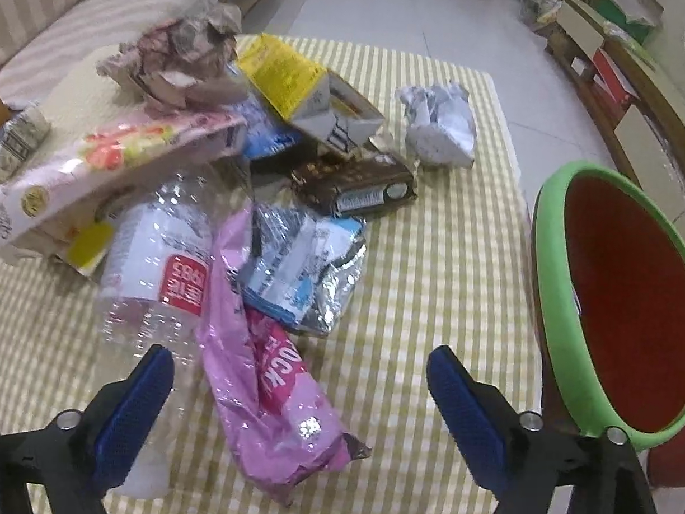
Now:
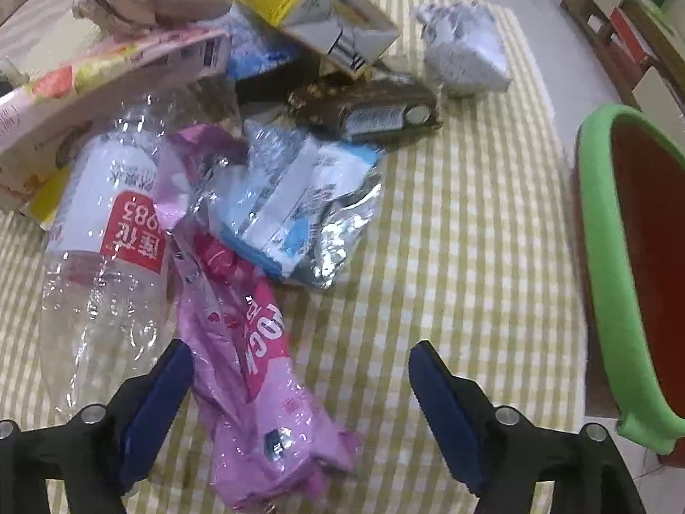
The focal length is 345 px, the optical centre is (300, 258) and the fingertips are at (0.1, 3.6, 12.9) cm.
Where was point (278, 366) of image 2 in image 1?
[304, 379]
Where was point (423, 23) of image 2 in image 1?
[406, 104]
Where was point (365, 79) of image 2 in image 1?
[355, 159]
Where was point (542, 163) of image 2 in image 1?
[505, 222]
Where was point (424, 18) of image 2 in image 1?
[407, 99]
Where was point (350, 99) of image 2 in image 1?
[341, 183]
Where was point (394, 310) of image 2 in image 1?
[375, 348]
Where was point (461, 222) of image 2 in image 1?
[432, 277]
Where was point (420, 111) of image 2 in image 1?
[398, 188]
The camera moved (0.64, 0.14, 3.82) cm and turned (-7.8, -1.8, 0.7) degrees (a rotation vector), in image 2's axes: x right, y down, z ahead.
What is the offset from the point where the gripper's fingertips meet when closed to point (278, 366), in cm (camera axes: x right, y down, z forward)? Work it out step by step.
Same point in image 1: (304, 379)
Lens distortion: too large to triangulate
Depth by eye ≈ 10.1 cm
Right of the camera = (x - centre x) × depth / focal length = (278 - 300) × 10.1 / 345 = -0.6 cm
Down from the camera = (y - centre y) × depth / focal length = (366 - 258) × 10.1 / 345 = 3.2 cm
Offset = (right, down, depth) - fingertips = (-0.6, 3.2, 10.1) - (0.1, 3.6, 12.9) = (-0.7, -0.4, -2.8) cm
Between the fingers? maybe
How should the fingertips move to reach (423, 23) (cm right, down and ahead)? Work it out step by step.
Same point in image 1: (406, 104)
Lens distortion: too large to triangulate
Depth by eye ≈ 15.9 cm
Right of the camera ≈ 7.2 cm
Down from the camera ≈ -13.8 cm
Offset = (right, down, depth) - fingertips = (7.2, -13.8, 15.9) - (0.1, 3.6, 12.9) = (7.1, -17.4, 3.0) cm
Between the fingers? no
